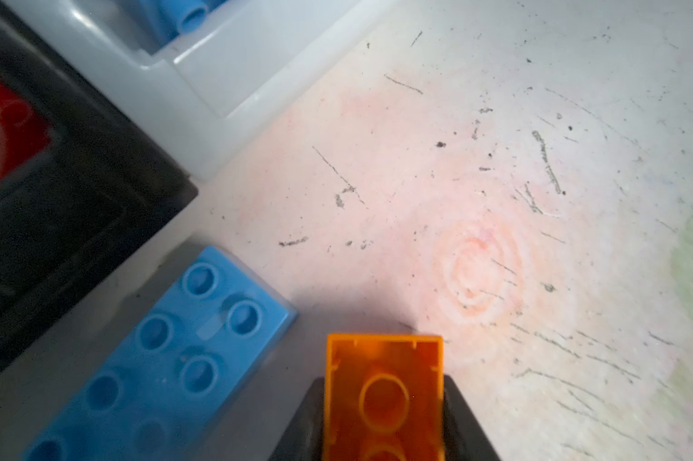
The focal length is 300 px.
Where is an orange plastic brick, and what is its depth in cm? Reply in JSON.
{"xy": [384, 371], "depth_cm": 7.9}
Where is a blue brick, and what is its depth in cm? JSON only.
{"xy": [142, 410], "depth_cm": 7.6}
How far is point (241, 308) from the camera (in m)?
0.084
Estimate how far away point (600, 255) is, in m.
0.117
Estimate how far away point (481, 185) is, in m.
0.121
